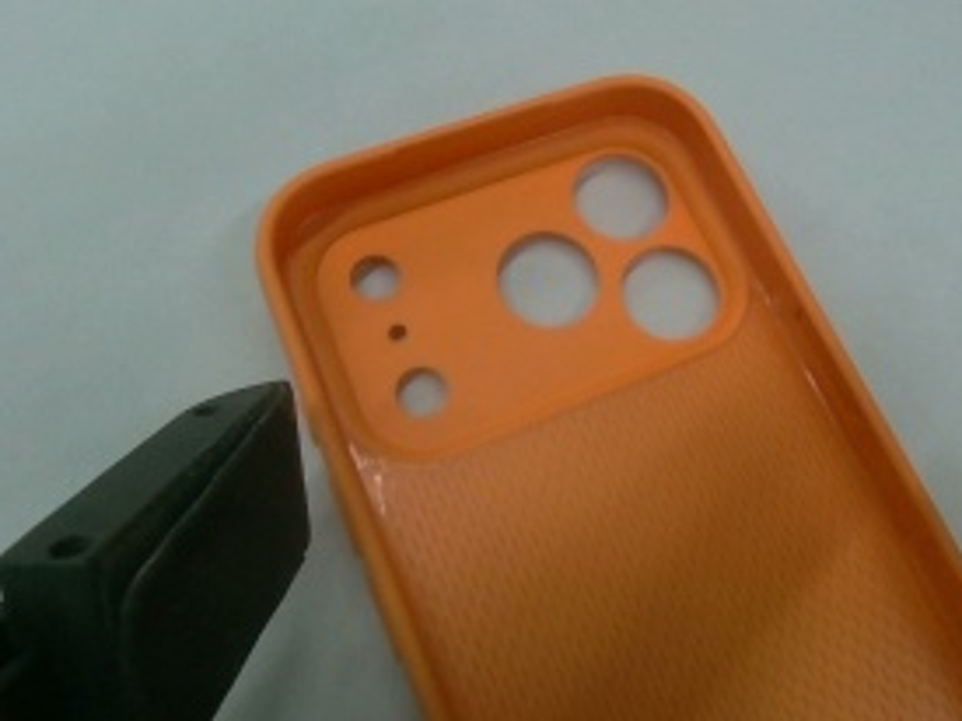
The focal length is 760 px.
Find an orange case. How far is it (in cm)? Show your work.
Location: (683, 600)
Endpoints: (399, 648), (859, 382)
Size in pixels = √((859 - 399)² + (648 - 382)²) = 531 px
Real size ≈ 7.9 cm
Distance from the camera = focal length × real size / size in pixels = 760 × 7.9 / 531 = 11.3 cm
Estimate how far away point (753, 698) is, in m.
0.107
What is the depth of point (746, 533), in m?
0.115
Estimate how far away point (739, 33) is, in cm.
15.4
